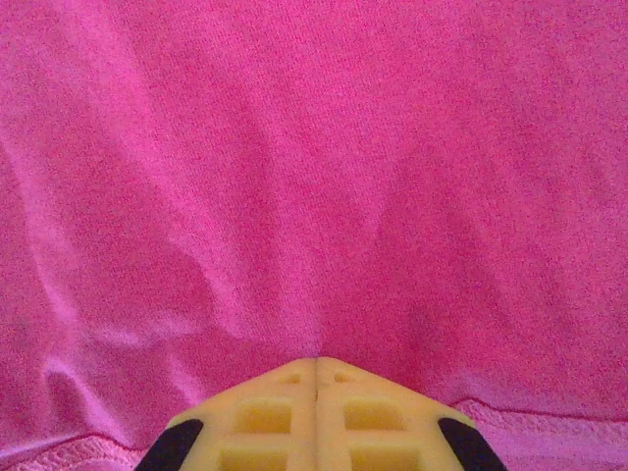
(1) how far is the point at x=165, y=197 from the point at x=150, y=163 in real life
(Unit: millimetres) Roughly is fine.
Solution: 9mm
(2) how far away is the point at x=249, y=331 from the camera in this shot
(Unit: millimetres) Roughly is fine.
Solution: 99mm
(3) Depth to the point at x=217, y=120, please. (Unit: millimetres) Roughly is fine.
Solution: 87mm
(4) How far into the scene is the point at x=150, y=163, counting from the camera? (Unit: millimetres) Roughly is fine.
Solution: 91mm
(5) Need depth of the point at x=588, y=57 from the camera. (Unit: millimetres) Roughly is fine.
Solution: 79mm
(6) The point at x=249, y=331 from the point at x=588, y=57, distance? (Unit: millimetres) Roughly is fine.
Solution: 99mm
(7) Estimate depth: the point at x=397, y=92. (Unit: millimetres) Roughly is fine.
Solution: 84mm
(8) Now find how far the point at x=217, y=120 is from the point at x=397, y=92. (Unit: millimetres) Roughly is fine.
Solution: 41mm
